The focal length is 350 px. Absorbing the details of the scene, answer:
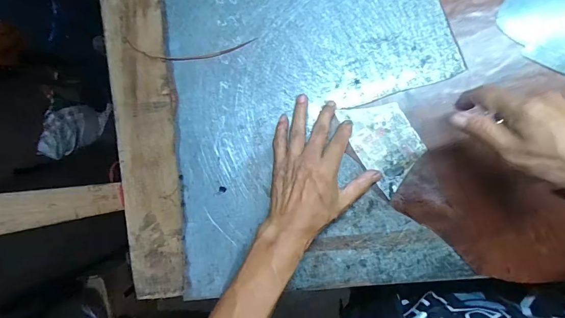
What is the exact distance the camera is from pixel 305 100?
1.362ft

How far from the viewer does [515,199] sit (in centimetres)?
39.3

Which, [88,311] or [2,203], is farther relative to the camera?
[88,311]

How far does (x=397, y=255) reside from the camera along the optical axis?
41.4 cm

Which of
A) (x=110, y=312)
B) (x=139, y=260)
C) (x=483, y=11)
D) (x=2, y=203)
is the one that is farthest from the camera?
(x=110, y=312)

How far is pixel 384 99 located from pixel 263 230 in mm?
215

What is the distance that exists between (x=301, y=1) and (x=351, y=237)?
0.304 metres

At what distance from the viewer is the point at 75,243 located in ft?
3.610

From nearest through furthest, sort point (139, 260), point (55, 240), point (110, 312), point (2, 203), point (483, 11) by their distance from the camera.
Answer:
1. point (2, 203)
2. point (483, 11)
3. point (139, 260)
4. point (55, 240)
5. point (110, 312)

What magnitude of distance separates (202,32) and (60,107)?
3.368 ft

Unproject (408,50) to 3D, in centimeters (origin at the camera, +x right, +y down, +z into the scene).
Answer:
(15.4, -13.2, 42.3)

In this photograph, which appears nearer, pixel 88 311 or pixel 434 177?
pixel 434 177

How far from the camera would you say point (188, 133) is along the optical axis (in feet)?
1.501

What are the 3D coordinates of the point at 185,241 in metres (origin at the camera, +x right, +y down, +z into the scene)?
(-0.127, 0.109, 0.456)

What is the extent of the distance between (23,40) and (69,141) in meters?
0.359

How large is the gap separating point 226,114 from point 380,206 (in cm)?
22.7

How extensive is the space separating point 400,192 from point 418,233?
5.2cm

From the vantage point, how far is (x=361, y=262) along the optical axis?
1.378 feet

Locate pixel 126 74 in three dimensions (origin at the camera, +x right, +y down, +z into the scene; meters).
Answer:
(-0.215, -0.117, 0.479)

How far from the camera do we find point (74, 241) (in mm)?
1099

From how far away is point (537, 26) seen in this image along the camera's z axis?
39.8 cm

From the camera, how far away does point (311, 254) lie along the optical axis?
0.431 m
